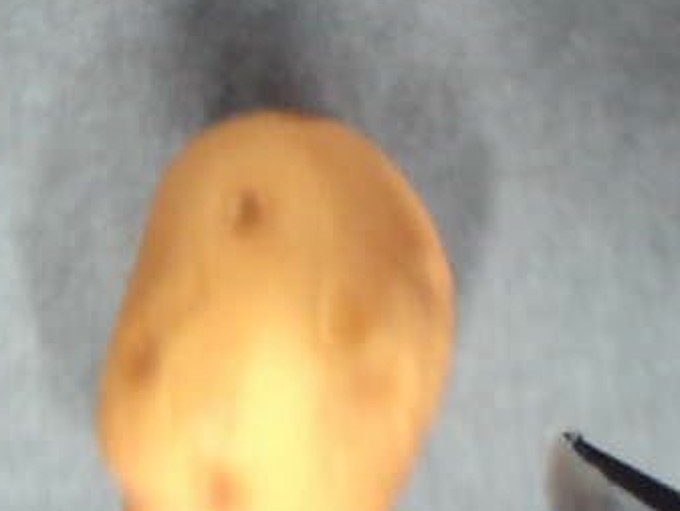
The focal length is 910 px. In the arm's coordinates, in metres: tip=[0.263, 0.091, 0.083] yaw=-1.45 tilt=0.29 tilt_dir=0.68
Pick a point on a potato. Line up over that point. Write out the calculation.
Potato: pixel (279, 358)
Going straight down, the gripper lands at: (273, 406)
Error right in the image ≈ 0.000 m
Error up in the image ≈ 0.009 m
Image right, in the arm's axes = (cos(yaw), sin(yaw)) = (cos(-1.45), sin(-1.45)) = (0.121, -0.993)
Image up, in the arm's axes = (-sin(yaw), cos(yaw)) = (0.993, 0.121)
Move = error right × image right + error up × image up = 0.000 × (0.121, -0.993) + 0.009 × (0.993, 0.121) = (0.009, 0.001) m
New position = tip + move = (0.263, 0.091) + (0.009, 0.001) = (0.272, 0.092) m
Length of the move = √(0.009² + 0.001²) = 0.009 m
Lined up before the move (within 0.02 m)? 0.009 < 0.02, so yes
